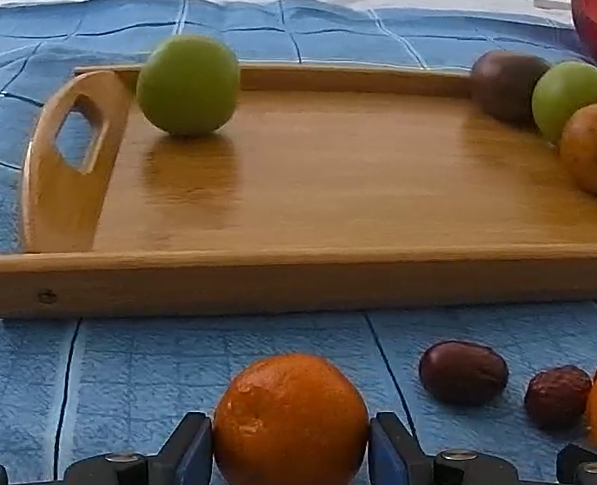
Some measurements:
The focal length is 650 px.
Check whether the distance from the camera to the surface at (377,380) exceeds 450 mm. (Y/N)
N.
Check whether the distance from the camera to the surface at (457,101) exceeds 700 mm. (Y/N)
N.
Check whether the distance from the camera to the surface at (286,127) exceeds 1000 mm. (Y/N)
N.
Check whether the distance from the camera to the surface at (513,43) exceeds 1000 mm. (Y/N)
N.
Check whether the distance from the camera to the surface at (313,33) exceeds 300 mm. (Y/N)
Y.
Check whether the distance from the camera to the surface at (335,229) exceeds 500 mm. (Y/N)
N.
